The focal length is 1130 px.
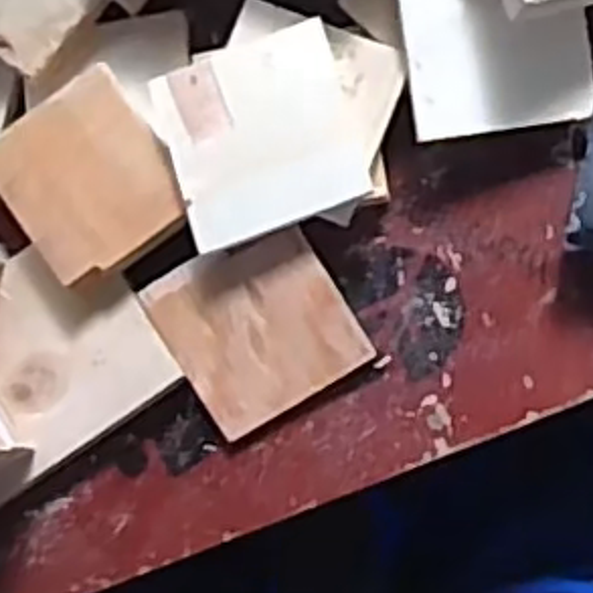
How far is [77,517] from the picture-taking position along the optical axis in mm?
577

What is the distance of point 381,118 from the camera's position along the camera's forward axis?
0.55 metres

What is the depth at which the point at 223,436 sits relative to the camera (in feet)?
1.86

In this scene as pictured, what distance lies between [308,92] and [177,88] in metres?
0.06

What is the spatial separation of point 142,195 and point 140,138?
1.12 inches

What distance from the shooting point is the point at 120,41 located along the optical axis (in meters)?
0.59

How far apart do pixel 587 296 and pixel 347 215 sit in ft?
0.41

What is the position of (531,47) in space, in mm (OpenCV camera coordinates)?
(114, -120, 549)

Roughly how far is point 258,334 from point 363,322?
2.09 inches

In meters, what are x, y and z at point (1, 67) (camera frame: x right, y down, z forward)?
(-0.153, -0.118, 0.595)

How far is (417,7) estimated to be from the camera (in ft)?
1.80

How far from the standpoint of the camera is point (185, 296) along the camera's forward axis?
56.5 cm

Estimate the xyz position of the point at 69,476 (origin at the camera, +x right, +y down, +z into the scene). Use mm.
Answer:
(-116, 93, 576)

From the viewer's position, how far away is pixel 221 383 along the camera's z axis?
1.837ft

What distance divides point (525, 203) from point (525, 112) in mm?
45

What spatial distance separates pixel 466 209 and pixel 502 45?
81mm

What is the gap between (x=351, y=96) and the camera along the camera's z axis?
55.5cm

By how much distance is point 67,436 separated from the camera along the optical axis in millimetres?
571
